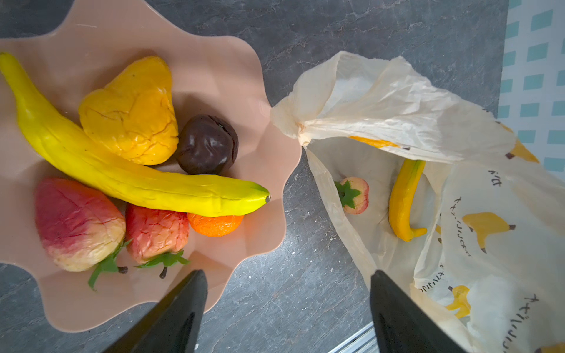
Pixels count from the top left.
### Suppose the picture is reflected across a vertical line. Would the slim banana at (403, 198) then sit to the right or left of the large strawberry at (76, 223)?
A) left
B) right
A) left

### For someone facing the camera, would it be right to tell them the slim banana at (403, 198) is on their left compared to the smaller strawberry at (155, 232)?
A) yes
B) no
A) yes

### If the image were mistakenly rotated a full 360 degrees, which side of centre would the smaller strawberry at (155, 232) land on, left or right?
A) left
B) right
A) left

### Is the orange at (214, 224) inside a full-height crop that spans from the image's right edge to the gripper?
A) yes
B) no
B) no

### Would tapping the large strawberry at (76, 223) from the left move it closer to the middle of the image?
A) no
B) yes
B) yes

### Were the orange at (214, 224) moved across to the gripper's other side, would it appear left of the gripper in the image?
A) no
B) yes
A) no

